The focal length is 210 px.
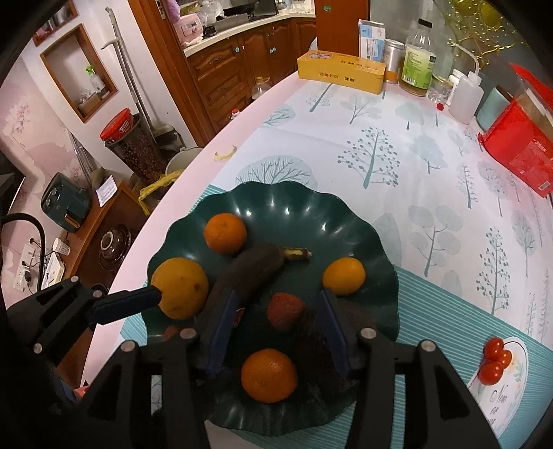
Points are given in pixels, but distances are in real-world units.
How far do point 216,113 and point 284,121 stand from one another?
103.7 cm

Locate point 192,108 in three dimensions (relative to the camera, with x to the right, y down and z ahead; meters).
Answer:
(-0.428, -0.654, 0.858)

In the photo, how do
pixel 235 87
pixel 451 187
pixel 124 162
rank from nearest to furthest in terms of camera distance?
pixel 451 187, pixel 124 162, pixel 235 87

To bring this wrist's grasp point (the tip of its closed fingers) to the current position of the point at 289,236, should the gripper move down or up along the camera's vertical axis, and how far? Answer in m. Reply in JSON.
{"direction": "up", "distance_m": 0.038}

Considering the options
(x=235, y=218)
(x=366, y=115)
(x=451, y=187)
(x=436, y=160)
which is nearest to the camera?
(x=235, y=218)

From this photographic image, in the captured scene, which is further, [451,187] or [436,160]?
[436,160]

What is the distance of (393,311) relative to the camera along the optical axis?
0.489ft

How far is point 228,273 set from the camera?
0.544 feet

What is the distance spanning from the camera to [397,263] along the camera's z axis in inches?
7.42

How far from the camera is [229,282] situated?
161 mm

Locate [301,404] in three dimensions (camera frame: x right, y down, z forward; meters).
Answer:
(0.020, 0.139, 0.135)

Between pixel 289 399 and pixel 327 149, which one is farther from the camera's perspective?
pixel 327 149

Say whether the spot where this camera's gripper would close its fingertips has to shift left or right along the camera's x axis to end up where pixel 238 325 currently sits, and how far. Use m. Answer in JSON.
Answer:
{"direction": "left", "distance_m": 0.036}

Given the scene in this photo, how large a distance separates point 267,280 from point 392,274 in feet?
0.354

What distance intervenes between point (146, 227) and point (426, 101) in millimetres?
583

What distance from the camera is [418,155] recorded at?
9.50 inches

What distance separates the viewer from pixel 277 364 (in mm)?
135

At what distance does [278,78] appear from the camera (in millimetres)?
1423

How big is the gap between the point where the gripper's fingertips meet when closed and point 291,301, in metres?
0.033

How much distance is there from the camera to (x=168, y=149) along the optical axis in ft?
3.573

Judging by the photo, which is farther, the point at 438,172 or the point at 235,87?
the point at 235,87

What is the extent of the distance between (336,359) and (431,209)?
8.84 inches

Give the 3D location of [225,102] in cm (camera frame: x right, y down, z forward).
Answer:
(-32.6, -84.2, 109.3)

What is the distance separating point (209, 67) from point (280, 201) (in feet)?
3.831

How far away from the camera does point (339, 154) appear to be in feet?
0.826

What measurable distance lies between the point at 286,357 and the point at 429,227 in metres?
0.206

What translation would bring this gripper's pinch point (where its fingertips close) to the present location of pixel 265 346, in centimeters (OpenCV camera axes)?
(-1.1, 5.8, 3.8)
